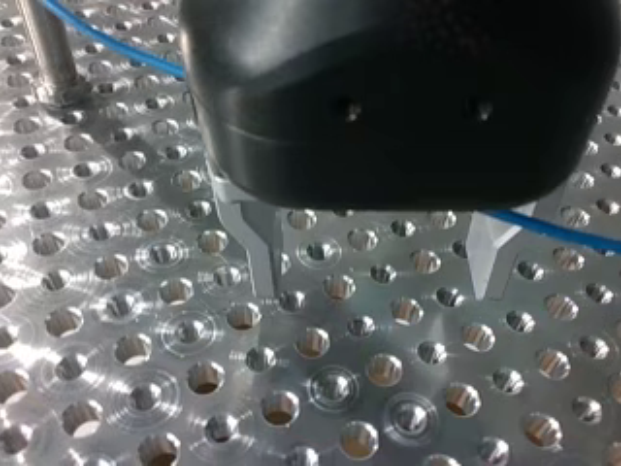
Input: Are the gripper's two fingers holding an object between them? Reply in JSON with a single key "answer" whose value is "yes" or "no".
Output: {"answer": "no"}
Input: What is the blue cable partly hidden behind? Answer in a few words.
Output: The black gripper body
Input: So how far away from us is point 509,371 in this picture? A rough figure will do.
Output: It's 151 millimeters away.
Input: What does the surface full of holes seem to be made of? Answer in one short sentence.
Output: It seems to be made of shiny metal.
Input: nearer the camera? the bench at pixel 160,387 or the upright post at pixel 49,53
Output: The closer one is the bench.
